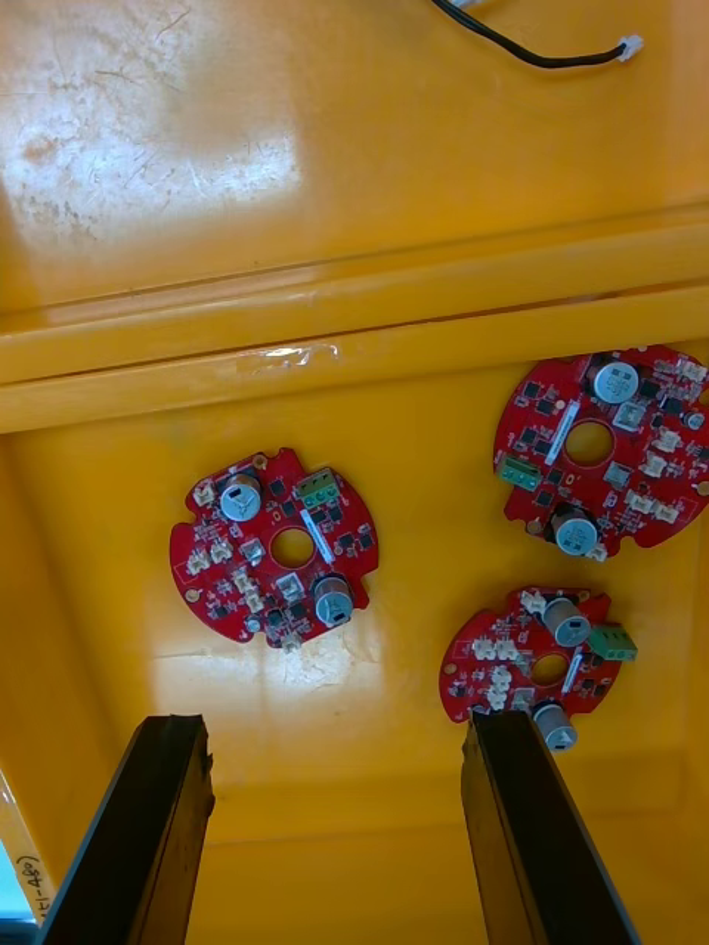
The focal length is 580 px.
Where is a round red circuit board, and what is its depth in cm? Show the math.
Location: (479, 668)
Edge pixels: (445, 656), (591, 650)
Size in pixels = √((591 − 445)² + (656 − 650)²) = 146 px
Actual size ≈ 7.2 cm
Depth = focal length × actual size / size in pixels = 580 × 7.2 / 146 = 28.6 cm
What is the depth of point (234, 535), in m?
0.254
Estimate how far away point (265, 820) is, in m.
0.324
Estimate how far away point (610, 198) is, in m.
0.213
